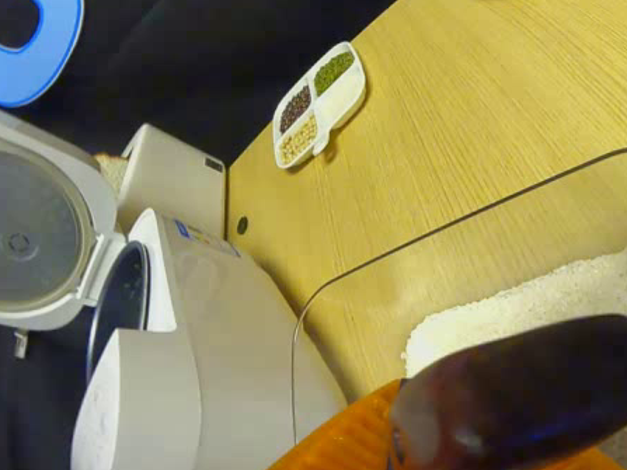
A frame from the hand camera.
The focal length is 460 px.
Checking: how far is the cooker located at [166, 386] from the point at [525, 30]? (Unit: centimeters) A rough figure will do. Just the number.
42
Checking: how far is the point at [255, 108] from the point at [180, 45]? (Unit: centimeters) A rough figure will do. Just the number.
18
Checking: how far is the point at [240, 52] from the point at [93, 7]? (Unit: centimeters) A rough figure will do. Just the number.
26
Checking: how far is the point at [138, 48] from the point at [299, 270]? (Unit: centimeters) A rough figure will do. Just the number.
46
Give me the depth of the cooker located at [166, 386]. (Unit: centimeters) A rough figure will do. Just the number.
23
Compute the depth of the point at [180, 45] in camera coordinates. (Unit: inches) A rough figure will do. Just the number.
24
